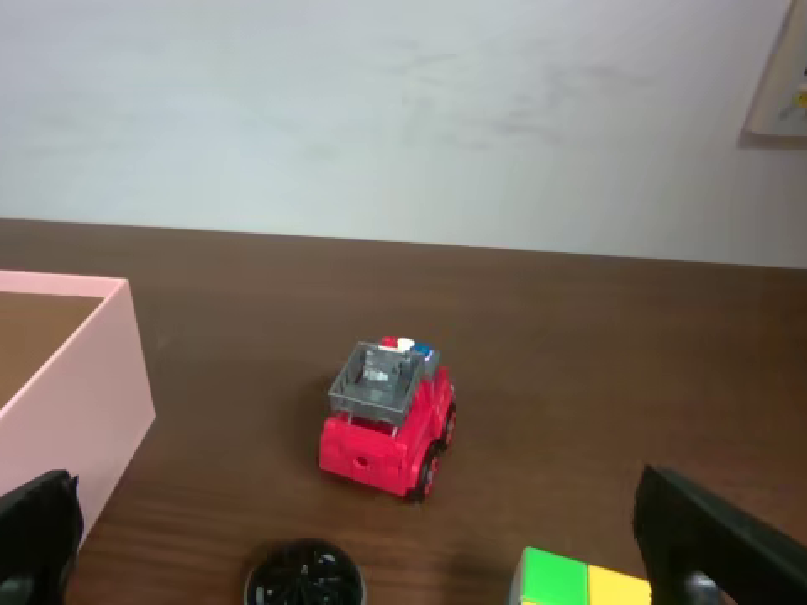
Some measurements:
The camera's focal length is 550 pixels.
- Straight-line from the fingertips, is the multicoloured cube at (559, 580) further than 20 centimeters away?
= nope
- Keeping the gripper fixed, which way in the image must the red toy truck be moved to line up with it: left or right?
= left
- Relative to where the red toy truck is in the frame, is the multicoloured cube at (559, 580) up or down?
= down
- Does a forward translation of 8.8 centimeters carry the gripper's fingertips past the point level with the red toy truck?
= nope
